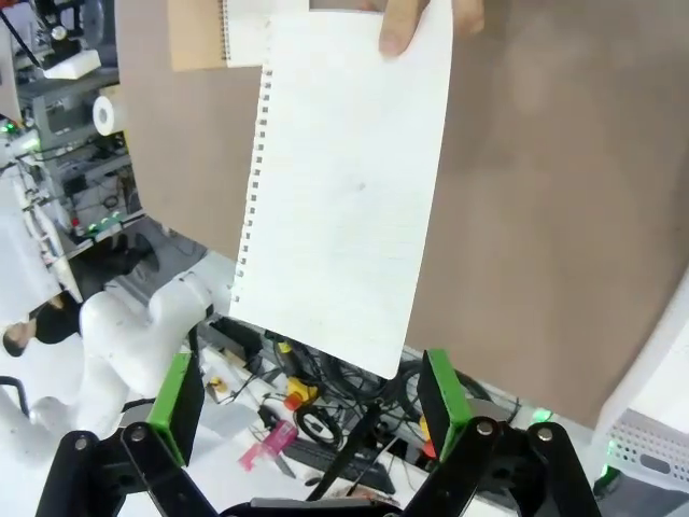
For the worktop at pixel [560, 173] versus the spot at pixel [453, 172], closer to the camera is the worktop at pixel [560, 173].
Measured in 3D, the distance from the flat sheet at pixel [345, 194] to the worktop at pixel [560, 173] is 22.2 cm.
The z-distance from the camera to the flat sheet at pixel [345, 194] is 21.0 cm.
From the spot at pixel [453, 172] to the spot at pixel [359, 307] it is 23.2 cm.
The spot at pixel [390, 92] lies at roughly 20.4 cm from the camera.
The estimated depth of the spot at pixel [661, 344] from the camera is 29.3 cm.
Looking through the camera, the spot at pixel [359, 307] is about 19.5 cm away.
